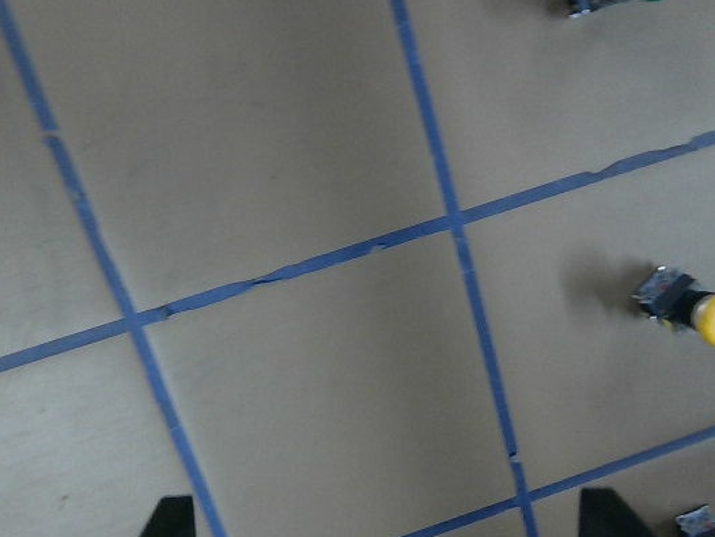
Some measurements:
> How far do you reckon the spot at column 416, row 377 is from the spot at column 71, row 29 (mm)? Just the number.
335
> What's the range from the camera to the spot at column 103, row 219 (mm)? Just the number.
426
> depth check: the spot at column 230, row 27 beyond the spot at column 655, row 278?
nope
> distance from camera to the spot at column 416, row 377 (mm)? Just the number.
478
